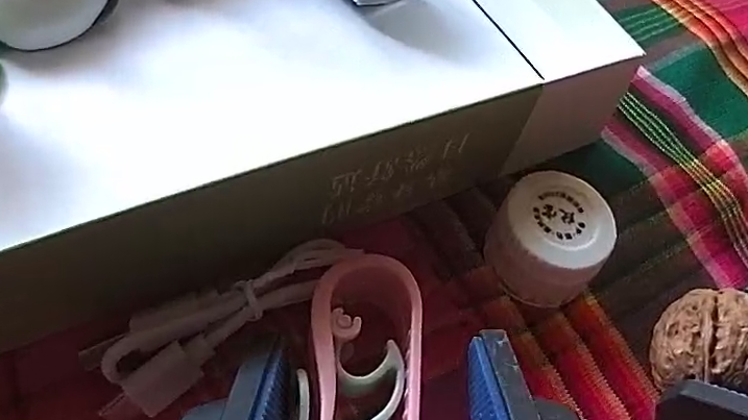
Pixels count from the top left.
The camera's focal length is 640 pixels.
the white round gadget at (548, 247) width (real) ... 2.5 cm
closer to camera (the box at (241, 115) vs the white round gadget at (548, 247)) ... the white round gadget
